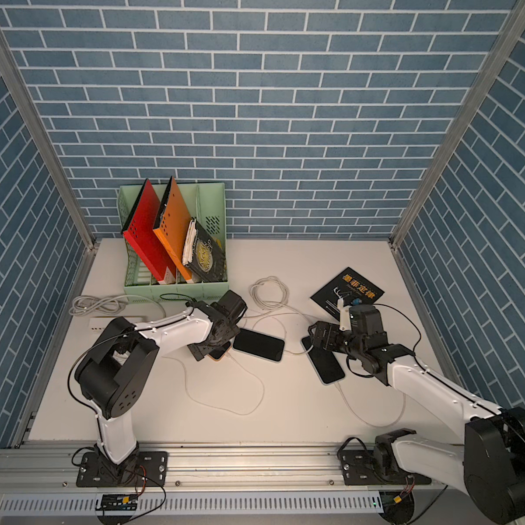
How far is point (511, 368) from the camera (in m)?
0.764
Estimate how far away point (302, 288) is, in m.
1.086
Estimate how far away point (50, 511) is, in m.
0.707
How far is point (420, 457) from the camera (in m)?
0.580
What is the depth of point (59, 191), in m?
1.059
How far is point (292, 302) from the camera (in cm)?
105.6
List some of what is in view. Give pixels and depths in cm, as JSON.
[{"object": "phone with mint case", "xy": [265, 345], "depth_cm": 95.1}, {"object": "phone with blue case", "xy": [325, 363], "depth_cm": 91.6}, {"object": "aluminium front rail", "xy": [70, 471], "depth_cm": 74.9}, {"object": "black book in organizer", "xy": [203, 253], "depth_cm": 98.5}, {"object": "mint green file organizer", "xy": [206, 203], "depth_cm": 106.8}, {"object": "small black controller board", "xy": [128, 502], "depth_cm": 73.2}]
